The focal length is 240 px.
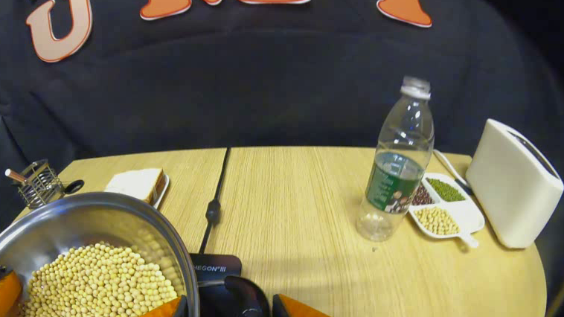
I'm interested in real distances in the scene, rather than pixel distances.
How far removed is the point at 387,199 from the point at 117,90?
0.574m

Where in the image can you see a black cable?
(214, 207)

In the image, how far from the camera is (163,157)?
0.494 m

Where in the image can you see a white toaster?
(513, 186)

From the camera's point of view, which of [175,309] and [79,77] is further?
[79,77]

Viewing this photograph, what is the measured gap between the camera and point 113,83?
0.427m

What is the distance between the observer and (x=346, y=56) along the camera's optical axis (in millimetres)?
484

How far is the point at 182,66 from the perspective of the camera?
0.447 metres

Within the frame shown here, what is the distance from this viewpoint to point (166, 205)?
339mm

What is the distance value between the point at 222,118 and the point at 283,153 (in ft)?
0.564

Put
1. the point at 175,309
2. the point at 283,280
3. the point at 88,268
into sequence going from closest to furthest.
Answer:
the point at 175,309, the point at 88,268, the point at 283,280

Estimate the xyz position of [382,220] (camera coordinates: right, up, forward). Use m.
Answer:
(0.127, -0.079, 0.268)

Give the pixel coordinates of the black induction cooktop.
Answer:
(216, 271)

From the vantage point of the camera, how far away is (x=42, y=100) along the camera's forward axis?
15.18 inches

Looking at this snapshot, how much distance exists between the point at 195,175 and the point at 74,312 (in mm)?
342

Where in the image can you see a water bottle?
(394, 164)

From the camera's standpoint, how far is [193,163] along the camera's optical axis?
462 mm

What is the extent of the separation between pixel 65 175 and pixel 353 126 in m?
0.771

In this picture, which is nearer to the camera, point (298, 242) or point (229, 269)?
point (229, 269)

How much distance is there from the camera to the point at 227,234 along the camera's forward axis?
0.972ft

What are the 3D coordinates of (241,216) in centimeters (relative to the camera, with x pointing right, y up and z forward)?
(-5.7, -9.3, 32.7)
